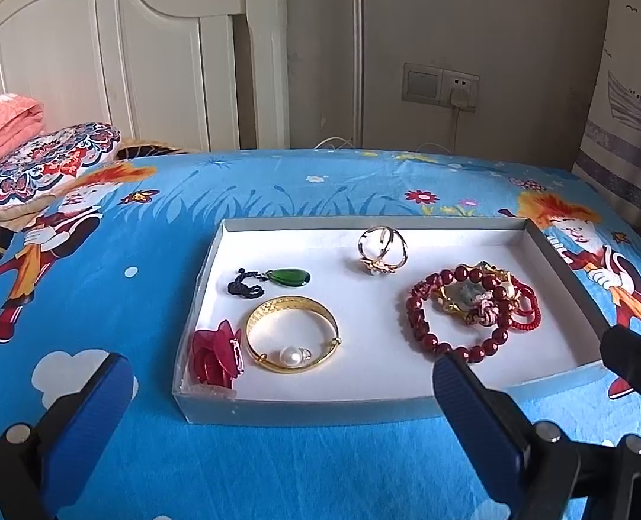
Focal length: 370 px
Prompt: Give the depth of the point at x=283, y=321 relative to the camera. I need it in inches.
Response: It's roughly 9.9 inches from the lens.

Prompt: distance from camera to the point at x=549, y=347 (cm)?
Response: Maybe 23.2 centimetres.

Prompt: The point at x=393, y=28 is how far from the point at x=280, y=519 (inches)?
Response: Just about 33.4 inches.

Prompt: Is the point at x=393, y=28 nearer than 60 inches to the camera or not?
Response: Yes

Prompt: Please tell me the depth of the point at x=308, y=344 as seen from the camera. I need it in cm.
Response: 23.6 centimetres, roughly.

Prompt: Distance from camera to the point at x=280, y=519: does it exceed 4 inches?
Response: Yes

